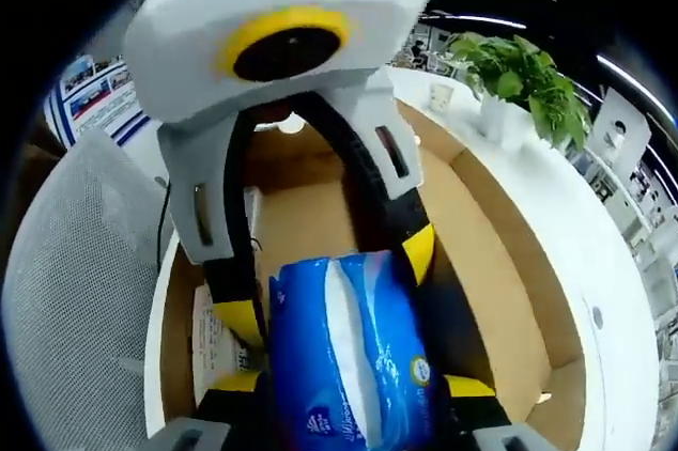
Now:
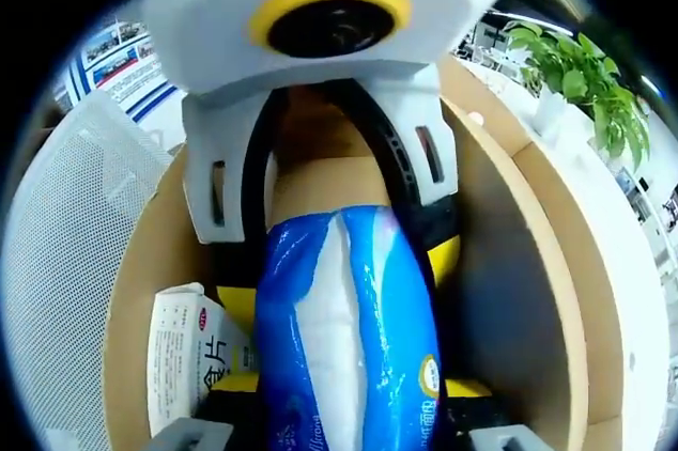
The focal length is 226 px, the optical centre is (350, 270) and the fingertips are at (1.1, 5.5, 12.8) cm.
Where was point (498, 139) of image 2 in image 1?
[436, 152]
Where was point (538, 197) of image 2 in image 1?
[475, 197]
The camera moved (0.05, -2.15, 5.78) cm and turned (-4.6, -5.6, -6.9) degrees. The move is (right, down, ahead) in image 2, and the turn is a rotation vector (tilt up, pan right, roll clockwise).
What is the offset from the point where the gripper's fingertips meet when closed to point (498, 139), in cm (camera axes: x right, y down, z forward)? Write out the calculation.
Same point in image 1: (436, 152)
Lens distortion: too large to triangulate
Depth by eye ≈ 16.7 cm
Right of the camera ≈ 15.3 cm
Down from the camera ≈ -13.6 cm
From the fingertips = (right, down, depth) - fingertips = (15.3, -13.6, 16.7) - (1.1, 5.5, 12.8) = (14.2, -19.1, 3.9) cm
Between the fingers? no
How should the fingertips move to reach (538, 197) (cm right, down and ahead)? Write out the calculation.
Same point in image 1: (475, 197)
Lens distortion: too large to triangulate
Depth by eye ≈ 16.1 cm
Right of the camera ≈ 19.0 cm
Down from the camera ≈ -7.5 cm
From the fingertips = (right, down, depth) - fingertips = (19.0, -7.5, 16.1) - (1.1, 5.5, 12.8) = (17.9, -13.0, 3.3) cm
Between the fingers? no
